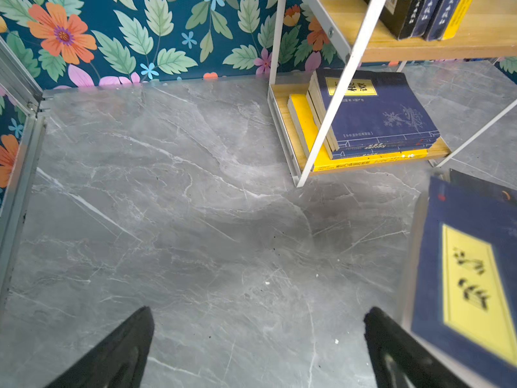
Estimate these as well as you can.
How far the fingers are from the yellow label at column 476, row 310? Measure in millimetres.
About 126 mm from the yellow label at column 476, row 310.
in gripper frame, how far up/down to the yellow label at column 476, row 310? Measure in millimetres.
It's 22 mm down.
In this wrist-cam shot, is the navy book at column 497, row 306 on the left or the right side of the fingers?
For the navy book at column 497, row 306, it's right.
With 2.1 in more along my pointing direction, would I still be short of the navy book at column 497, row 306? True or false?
false
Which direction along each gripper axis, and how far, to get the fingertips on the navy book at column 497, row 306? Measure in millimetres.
Move the gripper 136 mm right, 22 mm down and 22 mm forward.
